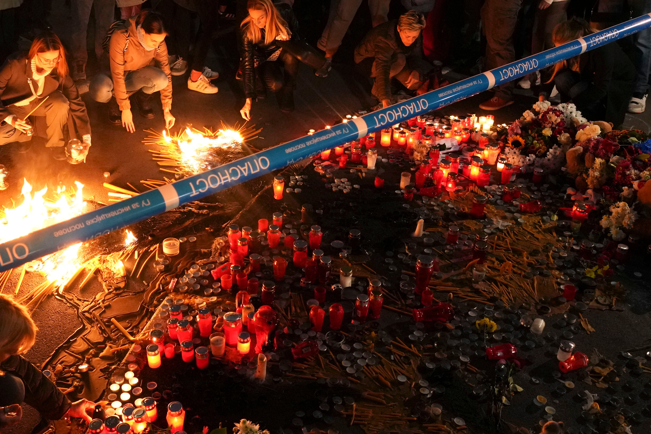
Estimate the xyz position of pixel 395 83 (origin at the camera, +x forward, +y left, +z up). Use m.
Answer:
(7.99, -0.72, 1.44)

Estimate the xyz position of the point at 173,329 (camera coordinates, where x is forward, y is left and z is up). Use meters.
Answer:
(4.35, 0.93, -0.69)

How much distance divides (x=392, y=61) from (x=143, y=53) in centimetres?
257

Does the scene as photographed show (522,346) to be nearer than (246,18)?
Yes

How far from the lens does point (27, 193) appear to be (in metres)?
5.61

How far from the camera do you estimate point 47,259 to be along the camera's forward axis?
5.14m

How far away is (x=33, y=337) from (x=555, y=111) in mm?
5604

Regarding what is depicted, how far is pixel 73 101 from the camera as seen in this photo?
20.4ft

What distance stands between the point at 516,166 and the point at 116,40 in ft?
12.5

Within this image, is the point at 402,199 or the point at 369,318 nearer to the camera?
the point at 369,318

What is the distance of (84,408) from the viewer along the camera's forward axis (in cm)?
389

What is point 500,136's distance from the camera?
7245 mm

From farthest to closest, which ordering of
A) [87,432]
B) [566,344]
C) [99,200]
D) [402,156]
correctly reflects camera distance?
[402,156], [99,200], [566,344], [87,432]

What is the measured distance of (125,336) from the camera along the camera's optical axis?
451cm

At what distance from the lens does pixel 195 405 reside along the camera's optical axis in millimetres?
4067

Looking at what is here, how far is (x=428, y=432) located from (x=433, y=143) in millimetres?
3550

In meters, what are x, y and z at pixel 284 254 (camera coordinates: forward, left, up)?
(5.48, 0.32, -0.28)

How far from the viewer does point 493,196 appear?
21.0 feet

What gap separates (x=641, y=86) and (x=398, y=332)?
494 cm

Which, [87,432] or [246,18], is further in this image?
[246,18]

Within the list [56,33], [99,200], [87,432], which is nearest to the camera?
[87,432]

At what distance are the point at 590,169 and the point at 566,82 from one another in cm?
187

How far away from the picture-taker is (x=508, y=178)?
6633 mm
